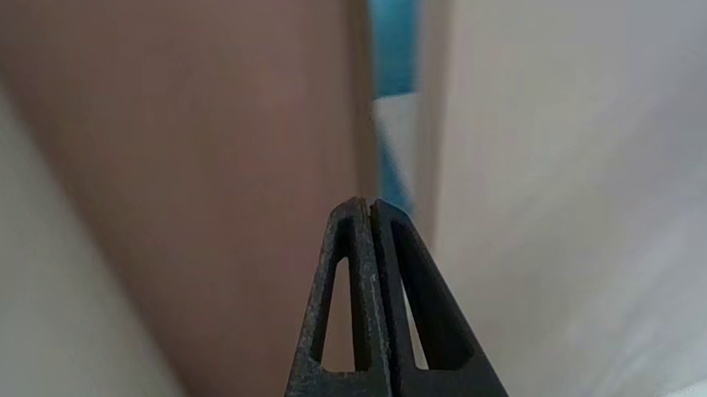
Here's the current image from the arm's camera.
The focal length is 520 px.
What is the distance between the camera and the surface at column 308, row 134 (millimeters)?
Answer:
583
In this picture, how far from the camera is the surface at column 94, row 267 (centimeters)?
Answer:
55.4
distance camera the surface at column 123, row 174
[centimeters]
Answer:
56.1
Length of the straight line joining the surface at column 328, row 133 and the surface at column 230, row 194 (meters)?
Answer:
0.140
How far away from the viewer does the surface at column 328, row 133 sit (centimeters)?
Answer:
58.0
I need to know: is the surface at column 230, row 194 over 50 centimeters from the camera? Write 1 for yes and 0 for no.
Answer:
1
